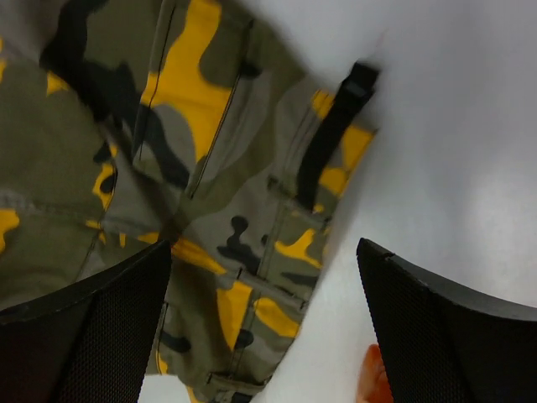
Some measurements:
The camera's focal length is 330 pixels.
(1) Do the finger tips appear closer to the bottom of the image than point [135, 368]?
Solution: No.
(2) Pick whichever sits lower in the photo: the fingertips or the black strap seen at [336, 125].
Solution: The fingertips.
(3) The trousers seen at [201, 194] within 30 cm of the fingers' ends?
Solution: Yes.
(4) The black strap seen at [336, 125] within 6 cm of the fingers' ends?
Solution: No.
